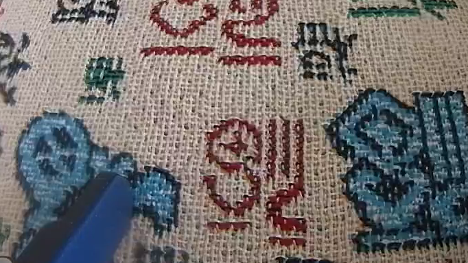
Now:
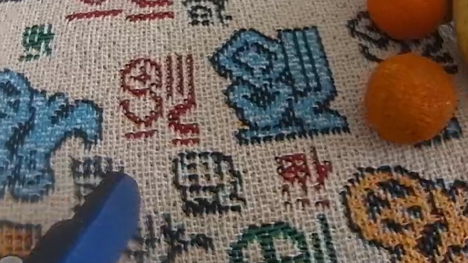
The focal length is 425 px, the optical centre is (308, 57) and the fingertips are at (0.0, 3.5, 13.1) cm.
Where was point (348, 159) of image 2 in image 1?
out of view
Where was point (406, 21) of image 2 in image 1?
out of view
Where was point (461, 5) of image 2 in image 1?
out of view
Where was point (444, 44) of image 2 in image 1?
out of view
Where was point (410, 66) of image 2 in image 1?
out of view
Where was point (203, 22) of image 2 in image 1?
[319, 76]
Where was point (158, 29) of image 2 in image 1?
[260, 79]
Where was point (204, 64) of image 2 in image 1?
[319, 135]
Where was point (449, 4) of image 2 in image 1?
out of view
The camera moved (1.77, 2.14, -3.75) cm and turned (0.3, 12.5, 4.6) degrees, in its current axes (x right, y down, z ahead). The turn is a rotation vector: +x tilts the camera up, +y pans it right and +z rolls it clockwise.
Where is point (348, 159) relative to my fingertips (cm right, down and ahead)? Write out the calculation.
Same point in image 1: out of view, so can't triangulate
Depth by eye ≈ 14.1 cm
Right of the camera = (x - centre x) * depth / focal length = (348 - 308) * 14.1 / 425 = 1.3 cm
Down from the camera = (y - centre y) * depth / focal length = (159 - 57) * 14.1 / 425 = 3.4 cm
Offset = (right, down, depth) - fingertips = (1.3, 3.4, 14.1) - (0.0, 3.5, 13.1) = (1.3, -0.1, 1.0) cm
Between the fingers? maybe
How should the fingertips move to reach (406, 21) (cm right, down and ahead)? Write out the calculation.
Same point in image 1: out of view, so can't triangulate
Depth by eye ≈ 16.2 cm
Right of the camera = (x - centre x) * depth / focal length = (406 - 308) * 16.2 / 425 = 3.7 cm
Down from the camera = (y - centre y) * depth / focal length = (21 - 57) * 16.2 / 425 = -1.4 cm
Offset = (right, down, depth) - fingertips = (3.7, -1.4, 16.2) - (0.0, 3.5, 13.1) = (3.7, -4.9, 3.1) cm
Between the fingers? no
